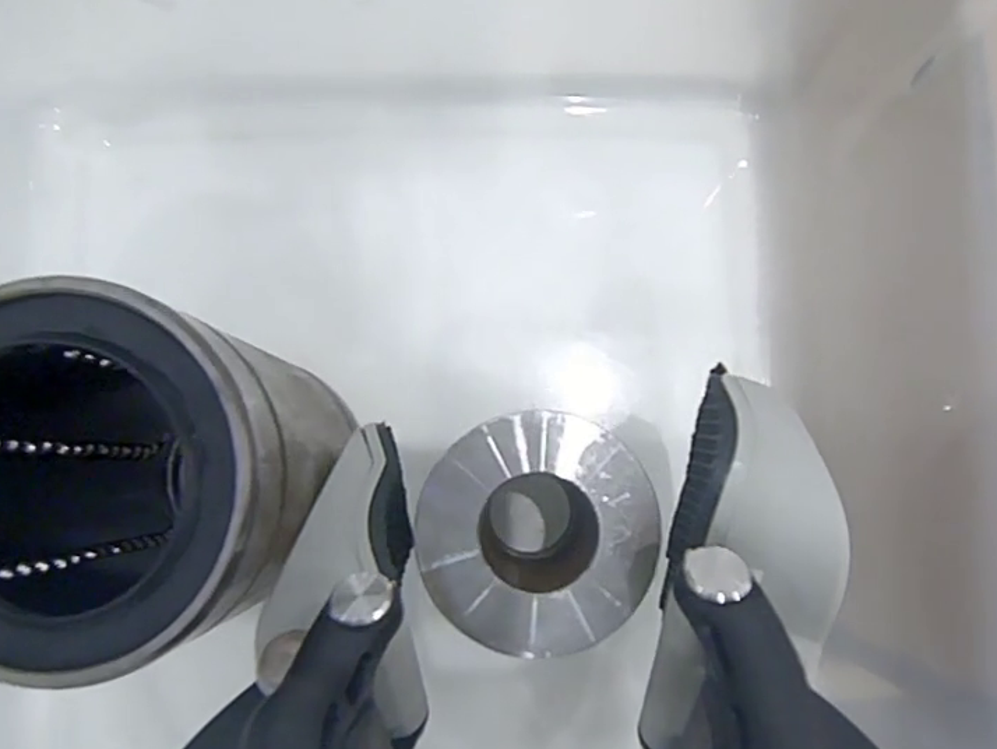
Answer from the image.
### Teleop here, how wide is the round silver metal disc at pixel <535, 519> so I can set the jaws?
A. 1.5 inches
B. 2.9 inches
A.

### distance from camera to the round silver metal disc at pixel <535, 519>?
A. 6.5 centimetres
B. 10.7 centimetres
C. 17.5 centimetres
B.

